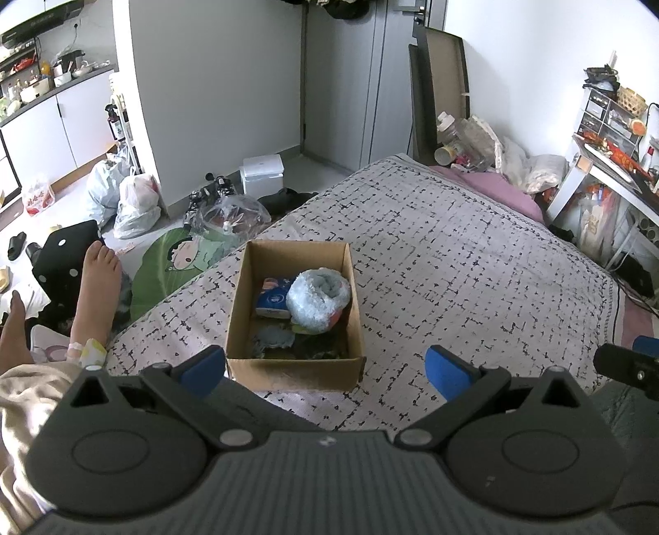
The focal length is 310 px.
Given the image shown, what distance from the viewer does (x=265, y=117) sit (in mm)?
1445

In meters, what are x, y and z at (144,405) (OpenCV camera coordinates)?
(-0.056, 0.040, 0.076)

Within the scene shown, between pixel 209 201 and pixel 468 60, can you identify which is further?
pixel 209 201

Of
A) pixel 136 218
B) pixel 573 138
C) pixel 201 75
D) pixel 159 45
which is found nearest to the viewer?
pixel 573 138

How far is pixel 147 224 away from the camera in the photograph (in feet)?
4.064

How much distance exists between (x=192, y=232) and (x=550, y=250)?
4.073 feet

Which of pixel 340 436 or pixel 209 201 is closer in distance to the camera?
pixel 340 436

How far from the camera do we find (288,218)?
609 mm

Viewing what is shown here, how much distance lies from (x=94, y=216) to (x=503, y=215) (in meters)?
1.680

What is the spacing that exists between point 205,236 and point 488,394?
1.262 meters

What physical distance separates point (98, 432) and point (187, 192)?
4.941 feet

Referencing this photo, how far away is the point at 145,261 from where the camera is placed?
112.8 centimetres

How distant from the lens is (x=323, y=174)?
1.623 m

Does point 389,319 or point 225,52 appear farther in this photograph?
point 225,52

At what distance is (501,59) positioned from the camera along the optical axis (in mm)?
780

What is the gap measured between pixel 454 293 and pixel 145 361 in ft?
1.665

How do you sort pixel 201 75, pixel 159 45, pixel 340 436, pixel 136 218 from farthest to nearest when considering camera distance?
pixel 136 218 > pixel 201 75 > pixel 159 45 > pixel 340 436

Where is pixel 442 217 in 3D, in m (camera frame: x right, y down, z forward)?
(0.256, -0.126, 0.633)

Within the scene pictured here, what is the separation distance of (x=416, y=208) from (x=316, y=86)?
1198mm

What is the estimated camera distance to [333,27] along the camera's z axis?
3.726 ft

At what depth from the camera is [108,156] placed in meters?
1.256

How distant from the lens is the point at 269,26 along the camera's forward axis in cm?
109.7

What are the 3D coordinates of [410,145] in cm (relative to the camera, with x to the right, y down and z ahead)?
(38.9, -59.8, 129.6)
